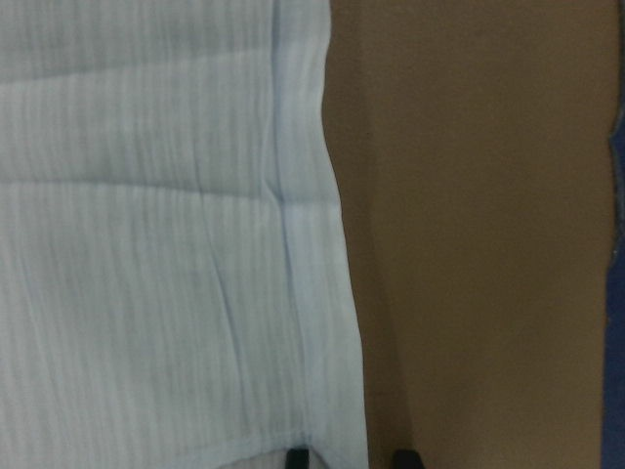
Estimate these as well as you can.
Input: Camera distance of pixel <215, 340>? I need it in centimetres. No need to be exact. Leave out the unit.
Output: 15
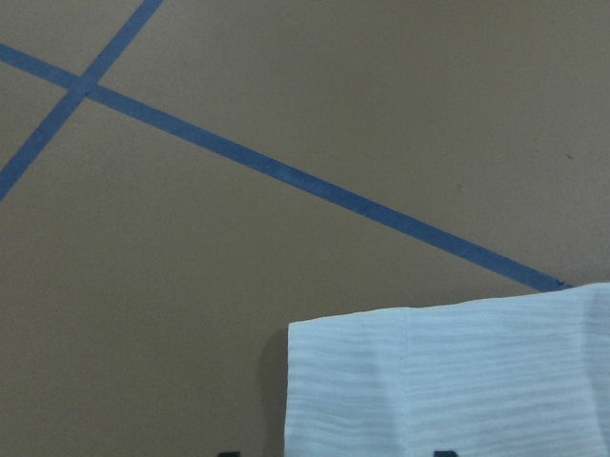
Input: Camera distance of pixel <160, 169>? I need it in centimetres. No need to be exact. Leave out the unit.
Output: 22
